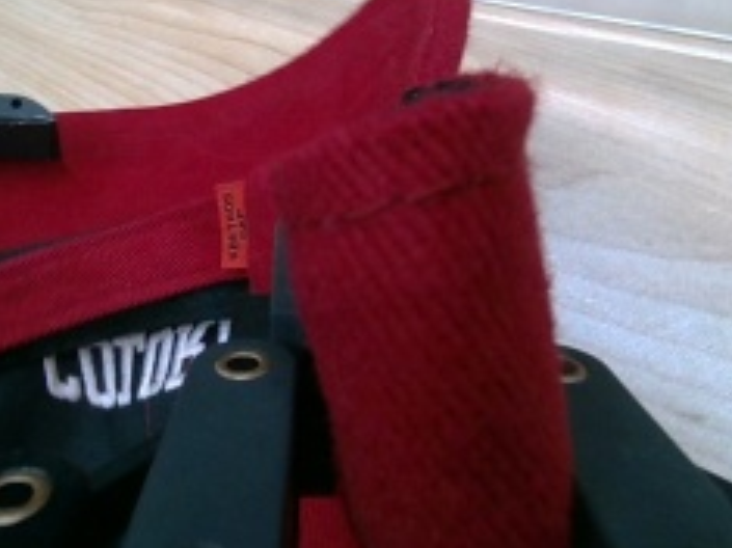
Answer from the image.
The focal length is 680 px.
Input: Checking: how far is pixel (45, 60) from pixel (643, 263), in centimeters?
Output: It's about 31.0 cm.
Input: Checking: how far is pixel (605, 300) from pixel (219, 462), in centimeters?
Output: It's about 14.8 cm.
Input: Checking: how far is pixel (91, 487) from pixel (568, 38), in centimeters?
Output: It's about 22.4 cm.
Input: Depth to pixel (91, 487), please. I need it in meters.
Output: About 0.066 m from the camera.
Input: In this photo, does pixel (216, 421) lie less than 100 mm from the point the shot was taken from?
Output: Yes
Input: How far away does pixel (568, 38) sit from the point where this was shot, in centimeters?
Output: About 23.9 cm.
